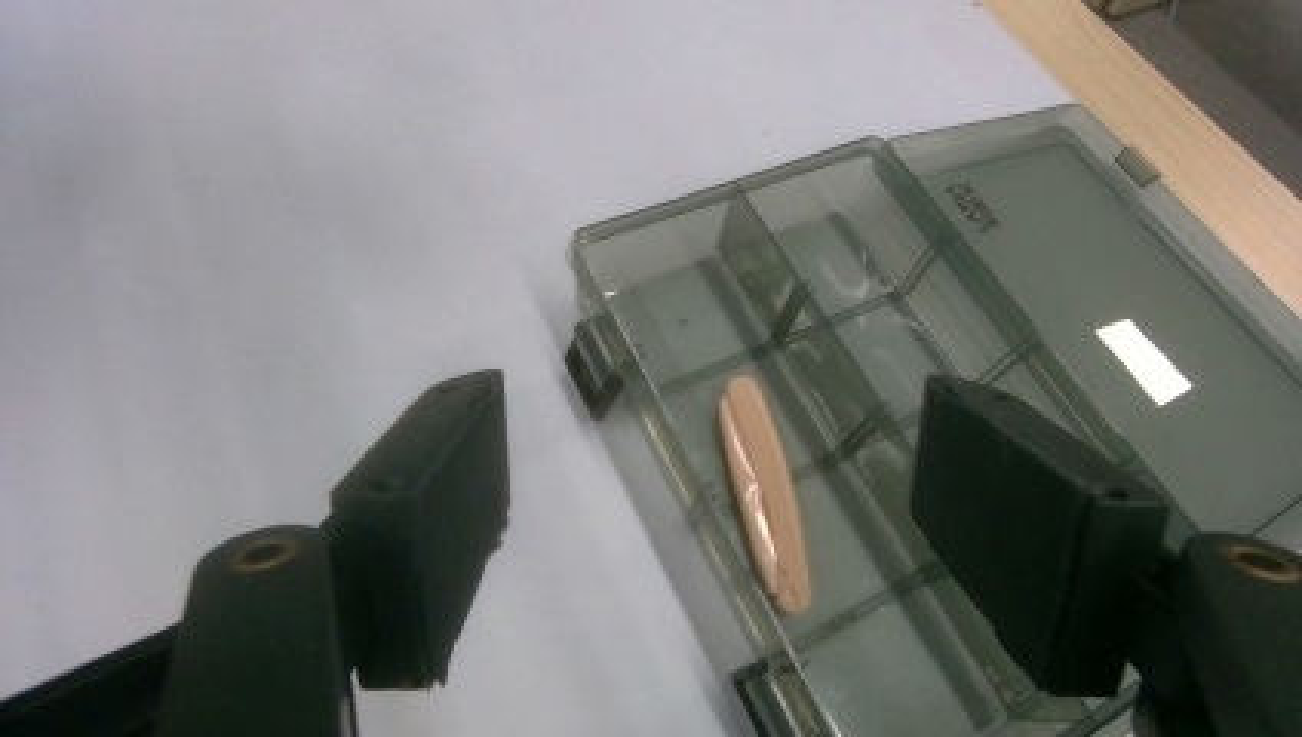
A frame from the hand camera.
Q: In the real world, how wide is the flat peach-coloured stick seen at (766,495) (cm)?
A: 2.0 centimetres
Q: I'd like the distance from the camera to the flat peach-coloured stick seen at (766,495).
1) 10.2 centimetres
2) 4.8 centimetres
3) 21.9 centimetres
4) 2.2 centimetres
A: 3) 21.9 centimetres
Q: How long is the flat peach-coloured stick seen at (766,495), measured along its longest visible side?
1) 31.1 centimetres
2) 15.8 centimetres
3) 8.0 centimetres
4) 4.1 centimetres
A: 3) 8.0 centimetres
